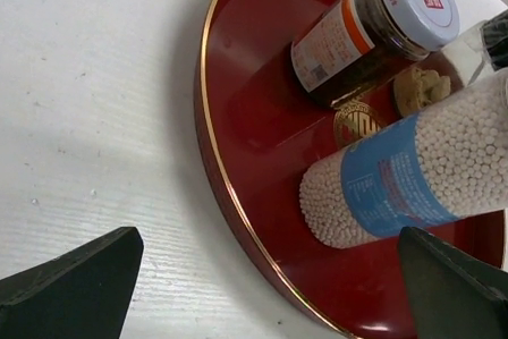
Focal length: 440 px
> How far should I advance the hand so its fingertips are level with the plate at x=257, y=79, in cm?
15.1 cm or so.
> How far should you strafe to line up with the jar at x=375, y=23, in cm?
I'd say 5.7 cm to the right.
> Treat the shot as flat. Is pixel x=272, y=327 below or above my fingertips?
Pixel x=272, y=327 appears below the fingertips in the shot.
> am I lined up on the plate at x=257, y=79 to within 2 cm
Nope
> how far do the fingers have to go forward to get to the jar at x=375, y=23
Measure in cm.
About 14.5 cm.
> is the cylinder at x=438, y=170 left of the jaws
Nope
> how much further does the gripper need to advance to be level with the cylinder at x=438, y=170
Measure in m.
Approximately 0.049 m.
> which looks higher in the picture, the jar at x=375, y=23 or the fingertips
In the picture, the jar at x=375, y=23 appears higher than the fingertips.
